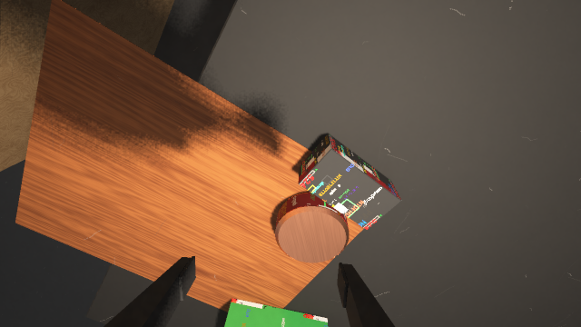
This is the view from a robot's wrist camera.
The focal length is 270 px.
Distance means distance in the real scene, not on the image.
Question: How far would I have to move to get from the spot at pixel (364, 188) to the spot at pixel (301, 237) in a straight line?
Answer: 9.3cm

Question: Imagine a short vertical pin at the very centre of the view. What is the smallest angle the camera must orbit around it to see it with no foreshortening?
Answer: 62 degrees

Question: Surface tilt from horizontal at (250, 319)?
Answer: 90 degrees

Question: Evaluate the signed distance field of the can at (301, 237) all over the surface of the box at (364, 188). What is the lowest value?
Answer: 0.7cm

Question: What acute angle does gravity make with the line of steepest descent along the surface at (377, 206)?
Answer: 90 degrees

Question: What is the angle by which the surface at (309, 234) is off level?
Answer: 0 degrees

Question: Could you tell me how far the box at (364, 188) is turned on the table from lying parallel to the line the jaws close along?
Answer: 35 degrees

